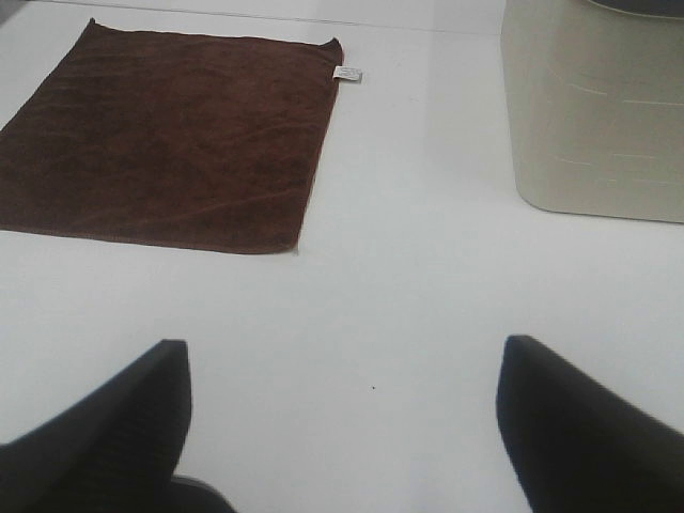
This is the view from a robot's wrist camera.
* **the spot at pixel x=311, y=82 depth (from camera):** 605 millimetres.
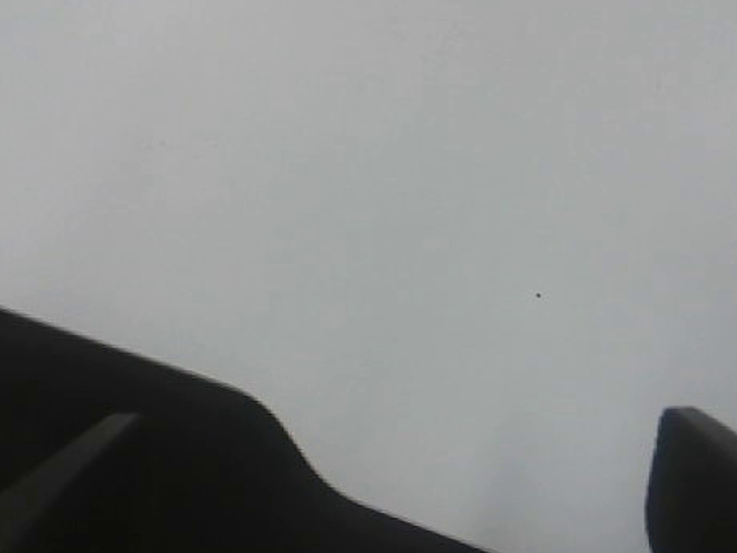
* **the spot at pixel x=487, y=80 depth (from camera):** 356 millimetres.
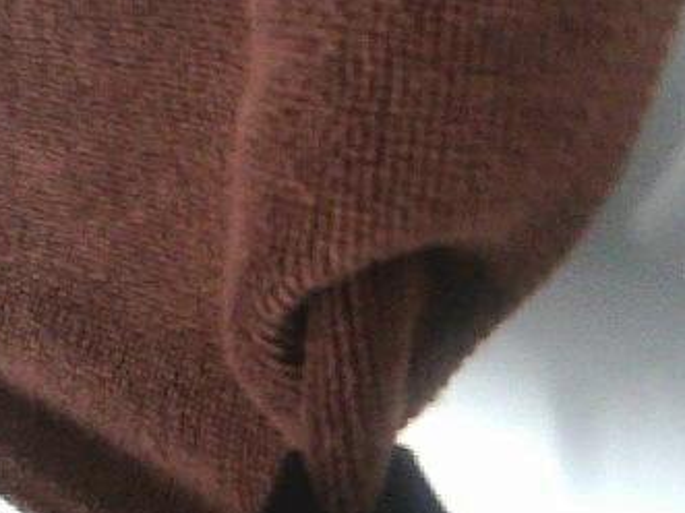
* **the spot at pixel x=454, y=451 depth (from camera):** 143 millimetres.
